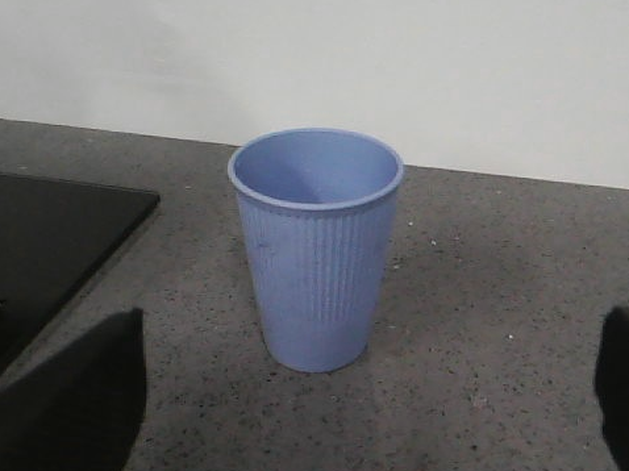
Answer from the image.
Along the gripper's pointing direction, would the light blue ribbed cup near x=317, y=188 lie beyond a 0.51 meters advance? No.
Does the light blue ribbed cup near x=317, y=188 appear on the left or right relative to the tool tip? left
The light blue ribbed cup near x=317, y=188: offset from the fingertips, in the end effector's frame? Left by 0.031 meters, down by 0.055 meters, forward by 0.226 meters.
